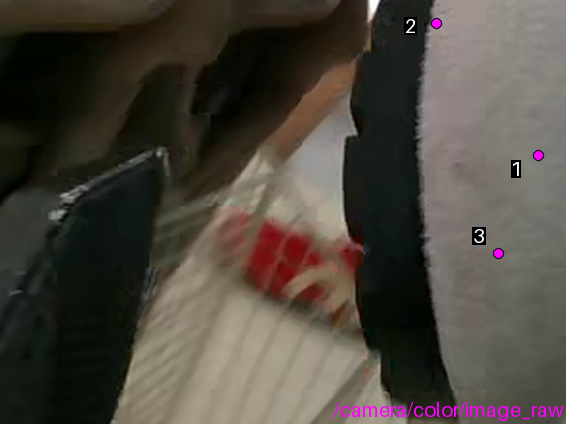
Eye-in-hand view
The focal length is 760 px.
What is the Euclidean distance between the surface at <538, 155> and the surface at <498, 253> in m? 0.011 meters
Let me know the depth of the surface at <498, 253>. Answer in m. 0.081 meters
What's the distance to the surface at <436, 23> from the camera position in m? 0.085 meters
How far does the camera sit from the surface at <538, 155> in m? 0.079 meters
